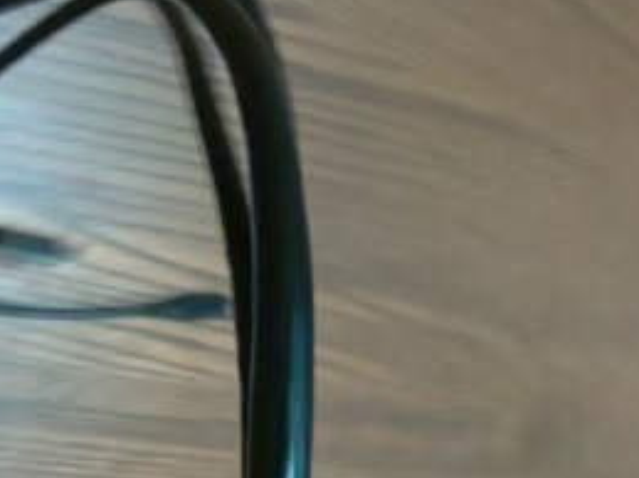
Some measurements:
depth to point [18, 328] (m): 0.298
depth difference (point [514, 476] farther than point [329, 294]) (m): 0.093
measured depth of point [361, 87] (m): 0.401
closer one (point [519, 299], point [351, 193]): point [351, 193]
point [336, 341] z-depth (m): 0.396
